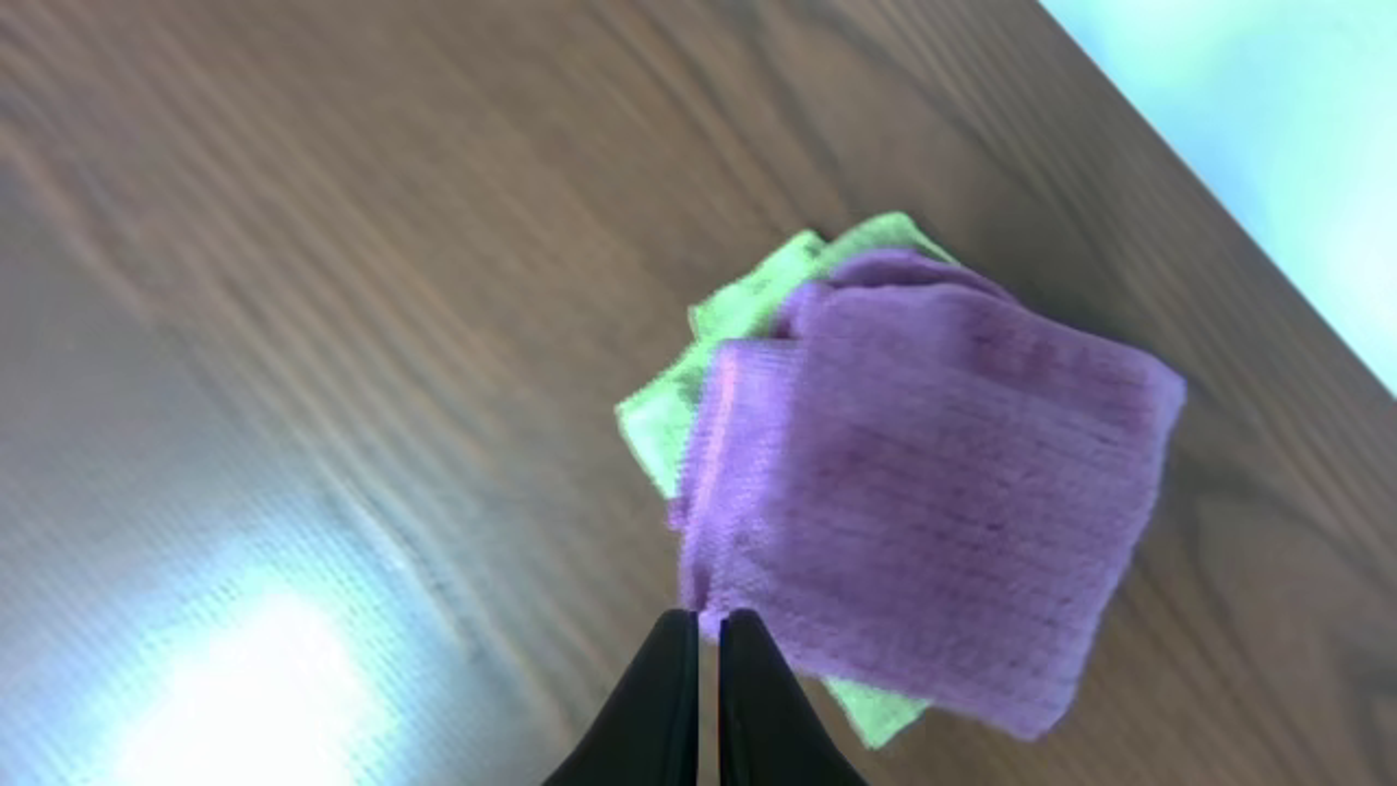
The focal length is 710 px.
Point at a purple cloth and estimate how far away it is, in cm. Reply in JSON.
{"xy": [924, 459], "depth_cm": 20.3}
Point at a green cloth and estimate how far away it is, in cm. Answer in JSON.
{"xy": [658, 413], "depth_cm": 24.4}
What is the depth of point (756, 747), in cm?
6.0
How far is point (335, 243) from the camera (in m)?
0.259
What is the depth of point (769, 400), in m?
0.198
